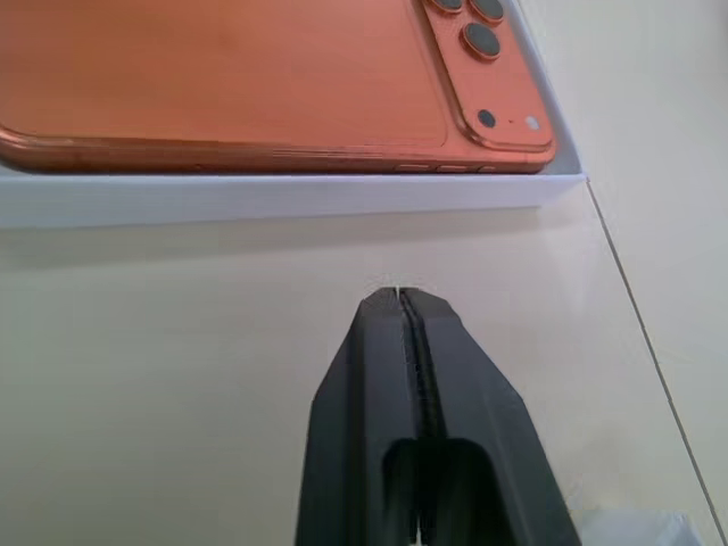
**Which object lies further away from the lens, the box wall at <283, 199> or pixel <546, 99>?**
pixel <546, 99>

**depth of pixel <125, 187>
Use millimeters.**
101 mm

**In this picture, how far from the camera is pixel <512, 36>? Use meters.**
0.188 m

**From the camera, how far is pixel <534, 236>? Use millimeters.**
181 mm

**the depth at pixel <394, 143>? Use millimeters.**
136 mm

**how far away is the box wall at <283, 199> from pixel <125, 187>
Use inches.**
1.5 in

